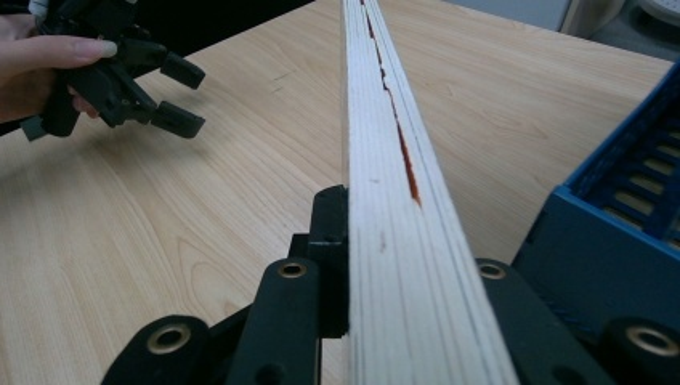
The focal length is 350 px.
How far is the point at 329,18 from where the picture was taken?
0.502 metres

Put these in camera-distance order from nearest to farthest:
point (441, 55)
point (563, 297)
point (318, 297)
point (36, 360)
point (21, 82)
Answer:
point (318, 297)
point (563, 297)
point (36, 360)
point (21, 82)
point (441, 55)

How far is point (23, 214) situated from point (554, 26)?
1.636 meters

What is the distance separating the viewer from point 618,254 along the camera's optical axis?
0.139 metres

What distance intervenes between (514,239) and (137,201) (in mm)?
297

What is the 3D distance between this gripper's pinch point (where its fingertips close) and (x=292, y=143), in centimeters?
22.4

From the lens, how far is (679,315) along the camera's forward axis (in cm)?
13.4

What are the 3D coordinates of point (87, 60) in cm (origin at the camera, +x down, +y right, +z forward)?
(-9.8, -18.7, 25.6)

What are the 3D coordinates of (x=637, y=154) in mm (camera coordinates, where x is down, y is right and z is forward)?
(-29, 234, 271)

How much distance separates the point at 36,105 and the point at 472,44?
0.447 meters

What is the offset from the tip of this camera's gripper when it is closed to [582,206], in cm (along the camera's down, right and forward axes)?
(-0.1, 9.1, 2.9)

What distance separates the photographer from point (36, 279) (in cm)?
25.1

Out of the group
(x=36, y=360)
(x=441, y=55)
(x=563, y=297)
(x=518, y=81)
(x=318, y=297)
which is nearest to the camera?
(x=318, y=297)

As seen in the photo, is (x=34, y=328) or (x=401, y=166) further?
(x=34, y=328)

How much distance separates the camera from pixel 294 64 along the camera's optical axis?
1.380 ft

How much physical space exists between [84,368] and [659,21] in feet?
7.345

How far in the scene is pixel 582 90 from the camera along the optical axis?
0.336 m

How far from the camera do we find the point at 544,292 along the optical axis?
0.614ft

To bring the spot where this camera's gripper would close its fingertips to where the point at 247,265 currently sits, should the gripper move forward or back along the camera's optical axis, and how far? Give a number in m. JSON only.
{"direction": "forward", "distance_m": 0.130}

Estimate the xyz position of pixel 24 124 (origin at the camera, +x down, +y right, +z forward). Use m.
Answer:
(-0.075, -0.346, 0.381)

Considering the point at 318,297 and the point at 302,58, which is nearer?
the point at 318,297

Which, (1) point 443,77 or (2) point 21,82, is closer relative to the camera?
(2) point 21,82

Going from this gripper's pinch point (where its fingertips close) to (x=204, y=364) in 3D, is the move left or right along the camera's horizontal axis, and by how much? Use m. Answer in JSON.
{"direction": "left", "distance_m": 0.032}

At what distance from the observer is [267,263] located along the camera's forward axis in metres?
0.242

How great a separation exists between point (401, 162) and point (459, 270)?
34 millimetres

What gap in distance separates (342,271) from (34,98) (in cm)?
34.4

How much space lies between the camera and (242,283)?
234 millimetres
